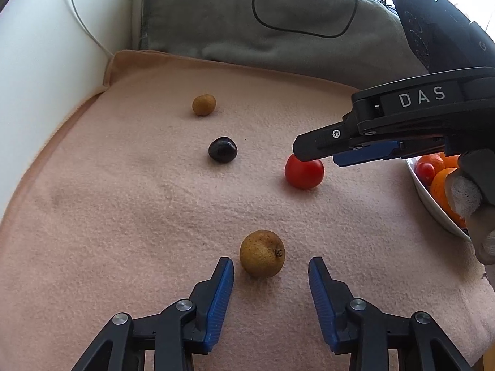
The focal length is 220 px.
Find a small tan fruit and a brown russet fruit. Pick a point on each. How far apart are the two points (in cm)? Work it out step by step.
Small tan fruit: pixel (204, 105), depth ≈ 21.6 cm
Brown russet fruit: pixel (262, 254), depth ≈ 11.7 cm
Offset in the image plane ≈ 15.1 cm
Depth offset = 21.6 - 11.7 = 9.9 cm
Distance = sqrt(offset in the image plane^2 + depth offset^2) = sqrt(15.1^2 + 9.9^2) = 18.1 cm
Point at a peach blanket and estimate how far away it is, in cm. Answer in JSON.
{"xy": [131, 237], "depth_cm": 12.5}
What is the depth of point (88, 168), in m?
0.15
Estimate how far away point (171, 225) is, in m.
0.14
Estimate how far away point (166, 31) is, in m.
0.25
